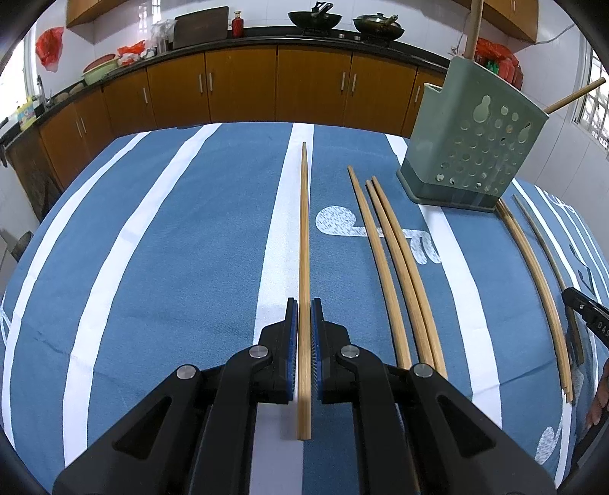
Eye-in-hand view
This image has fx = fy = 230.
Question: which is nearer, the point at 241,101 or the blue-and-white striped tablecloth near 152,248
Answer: the blue-and-white striped tablecloth near 152,248

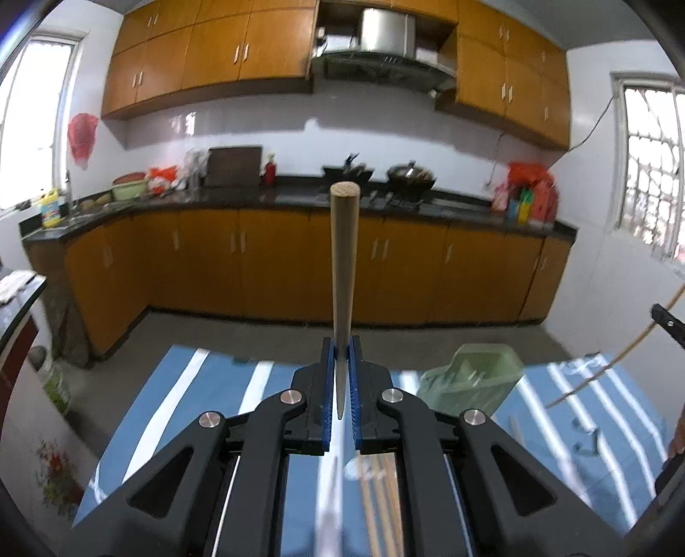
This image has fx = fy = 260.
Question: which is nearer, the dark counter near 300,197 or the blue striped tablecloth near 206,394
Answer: the blue striped tablecloth

